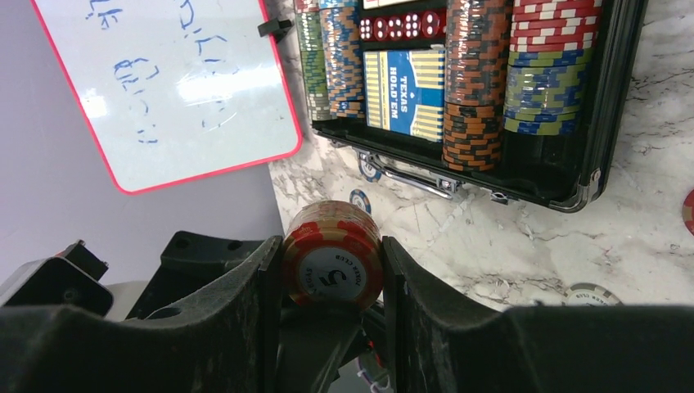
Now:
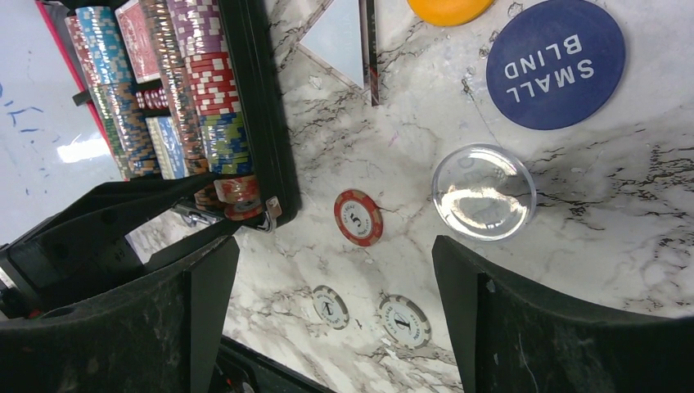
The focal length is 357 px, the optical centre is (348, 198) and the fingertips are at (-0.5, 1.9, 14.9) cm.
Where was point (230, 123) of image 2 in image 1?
[572, 64]
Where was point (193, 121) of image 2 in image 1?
[487, 56]
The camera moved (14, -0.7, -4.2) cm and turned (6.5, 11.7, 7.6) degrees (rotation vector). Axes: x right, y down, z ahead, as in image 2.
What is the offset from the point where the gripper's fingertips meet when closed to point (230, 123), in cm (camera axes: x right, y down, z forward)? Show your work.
In image 1: (572, 64)
Lens distortion: small
Corrected for the turn = (572, 64) rotated by (-6.5, -11.7, -7.6) degrees = (461, 98)
Shift in x = 461 - 230 = 231 px
Pixels from centre = 461 - 348 = 113 px
Depth = (focal length * move right - pixels from centre * move ahead) / shift = (357 * 14 - 113 * (-4.2)) / 231 = (4998 - (-474.6)) / 231 = 5472.6 / 231 = 23.7 cm
Right of the camera = (x - centre x) * depth / focal length = (230 - 348) * 23.7 / 357 = -7.8 cm
Down from the camera = (y - centre y) * depth / focal length = (123 - 198) * 23.7 / 357 = -5.0 cm
Offset = (right, down, depth) - fingertips = (-7.8, -5.0, 23.7) - (-0.5, 1.9, 14.9) = (-7.3, -6.9, 8.8) cm
Between the fingers? no
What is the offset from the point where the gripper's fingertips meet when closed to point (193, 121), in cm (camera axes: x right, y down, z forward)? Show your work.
In image 1: (487, 56)
Lens distortion: small
Corrected for the turn = (487, 56) rotated by (-6.5, -11.7, -7.6) degrees = (389, 96)
Shift in x = 389 - 193 = 196 px
Pixels from centre = 389 - 348 = 41 px
Depth = (focal length * move right - pixels from centre * move ahead) / shift = (357 * 14 - 41 * (-4.2)) / 196 = (4998 - (-172.2)) / 196 = 5170.2 / 196 = 26.4 cm
Right of the camera = (x - centre x) * depth / focal length = (193 - 348) * 26.4 / 357 = -11.5 cm
Down from the camera = (y - centre y) * depth / focal length = (121 - 198) * 26.4 / 357 = -5.7 cm
Offset = (right, down, depth) - fingertips = (-11.5, -5.7, 26.4) - (-0.5, 1.9, 14.9) = (-11.0, -7.6, 11.5) cm
Between the fingers? no
